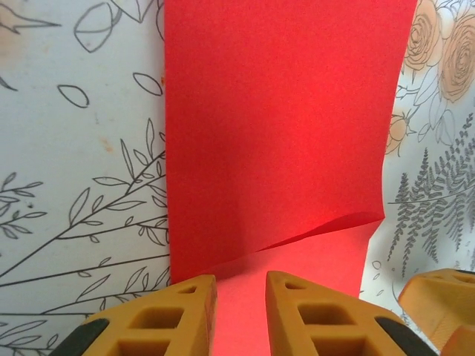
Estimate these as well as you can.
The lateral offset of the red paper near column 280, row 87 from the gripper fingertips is 1.2 centimetres to the right.
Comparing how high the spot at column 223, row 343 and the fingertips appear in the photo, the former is lower.
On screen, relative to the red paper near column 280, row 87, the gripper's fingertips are lower.
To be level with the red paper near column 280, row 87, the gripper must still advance 2.0 centimetres.
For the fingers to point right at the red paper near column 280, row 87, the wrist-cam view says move up.
